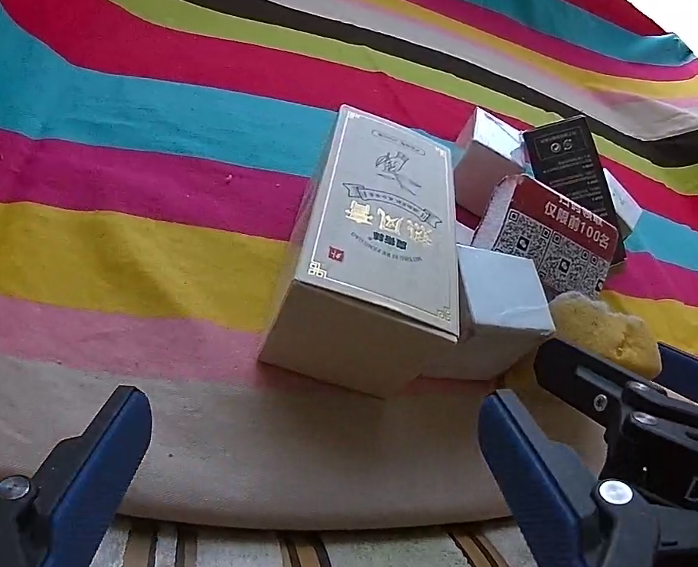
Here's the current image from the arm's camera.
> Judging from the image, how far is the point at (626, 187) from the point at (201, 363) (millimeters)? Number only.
401
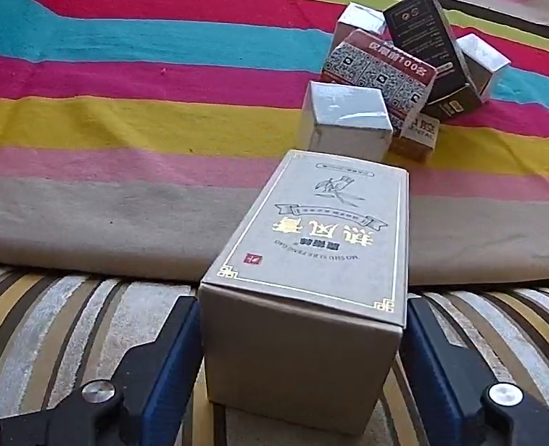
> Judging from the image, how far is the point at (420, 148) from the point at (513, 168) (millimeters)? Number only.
80
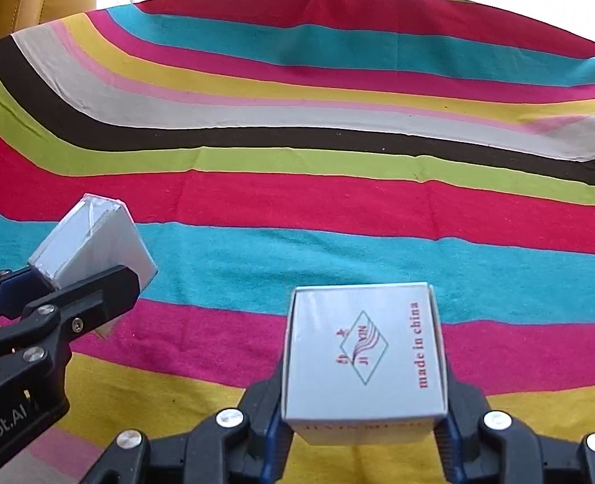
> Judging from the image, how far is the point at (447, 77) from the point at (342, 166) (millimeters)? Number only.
265
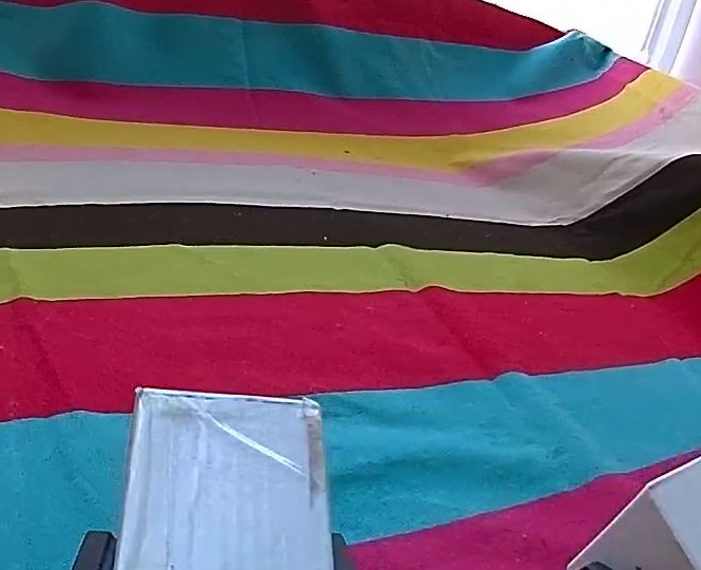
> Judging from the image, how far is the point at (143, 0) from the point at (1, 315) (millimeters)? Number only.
316
